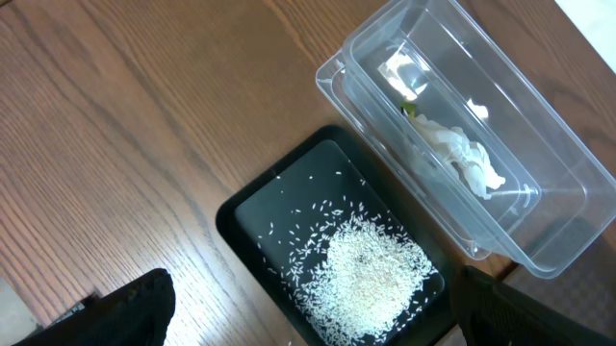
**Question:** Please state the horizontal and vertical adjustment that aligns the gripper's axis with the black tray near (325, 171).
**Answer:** right: 1.9 cm / down: 10.2 cm

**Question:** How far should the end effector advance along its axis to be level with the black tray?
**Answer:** approximately 29.0 cm

